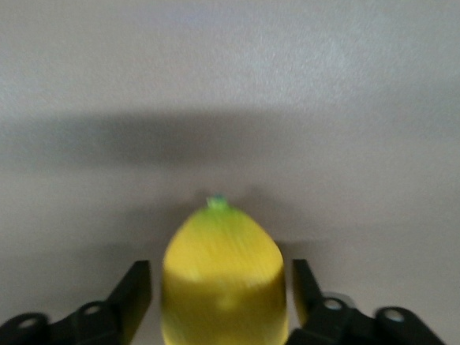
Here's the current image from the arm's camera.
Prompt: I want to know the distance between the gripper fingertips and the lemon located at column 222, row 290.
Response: approx. 41 millimeters

